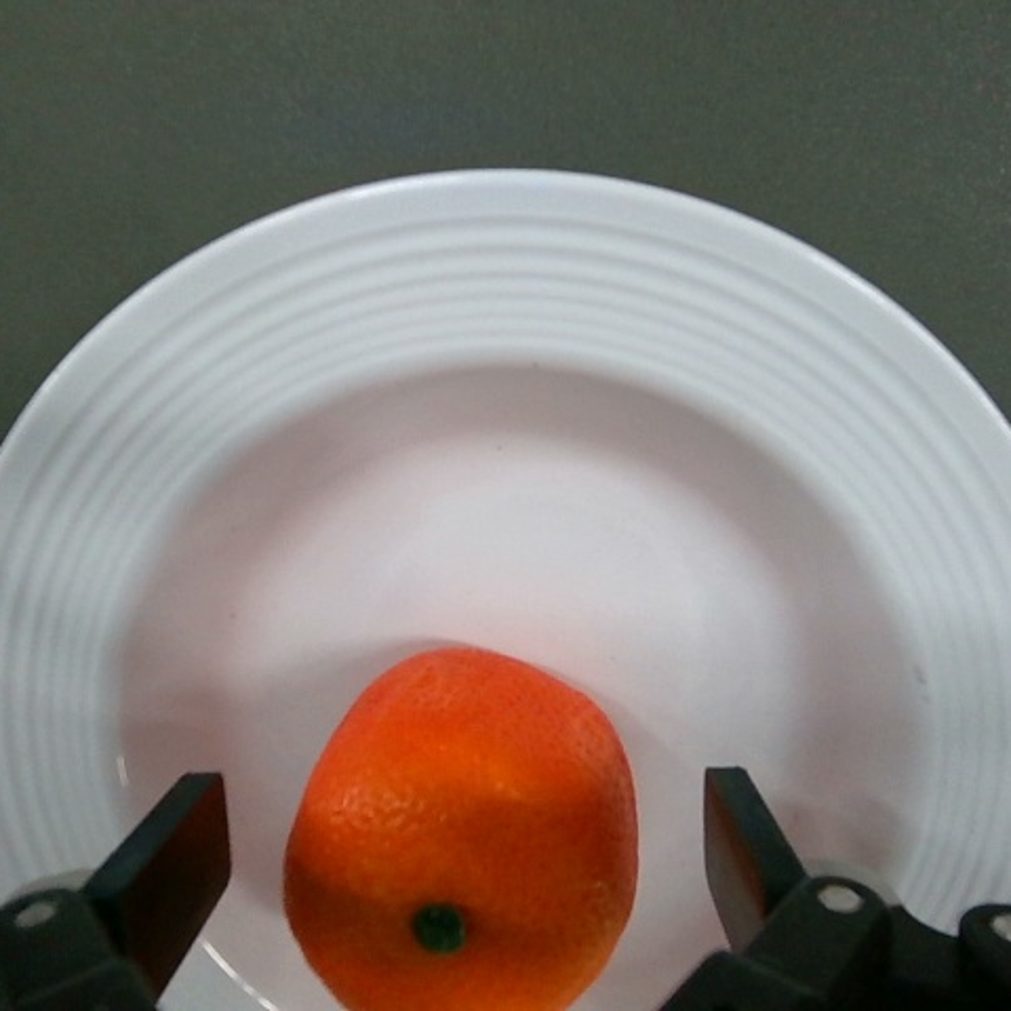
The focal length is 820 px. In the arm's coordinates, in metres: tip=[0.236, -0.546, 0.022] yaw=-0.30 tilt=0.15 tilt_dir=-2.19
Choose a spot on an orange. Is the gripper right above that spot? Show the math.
Orange: at (462, 824)
Spot straight below the gripper: (468, 822)
Error right in the image ≈ 0.003 m
Error up in the image ≈ 0.020 m
Image right, in the arm's axes = (cos(yaw), sin(yaw)) = (cos(-0.30), sin(-0.30)) = (0.955, -0.296)
Image up, in the arm's axes = (-sin(yaw), cos(yaw)) = (0.296, 0.955)
Move = error right · image right + error up · image up = 0.003 · (0.955, -0.296) + 0.020 · (0.296, 0.955) = (0.009, 0.018) m
New position = tip + move = (0.236, -0.546) + (0.009, 0.018) = (0.245, -0.528) m
Length of the move = √(0.009² + 0.018²) = 0.02012 m
Lined up (within 0.02 m)? 0.02012 ≥ 0.02, so no
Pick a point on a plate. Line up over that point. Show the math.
Plate: at (514, 316)
Spot straight below the gripper: (468, 822)
Error right in the image ≈ 0.011 m
Error up in the image ≈ 0.099 m
Image right, in the arm's axes = (cos(yaw), sin(yaw)) = (cos(-0.30), sin(-0.30)) = (0.955, -0.296)
Image up, in the arm's axes = (-sin(yaw), cos(yaw)) = (0.296, 0.955)
Move = error right · image right + error up · image up = 0.011 · (0.955, -0.296) + 0.099 · (0.296, 0.955) = (0.040, 0.091) m
New position = tip + move = (0.236, -0.546) + (0.040, 0.091) = (0.276, -0.455) m
Length of the move = √(0.040² + 0.091²) = 0.099 m
Lined up to begin with (within 0.02 m)? 0.099 ≥ 0.02, so no
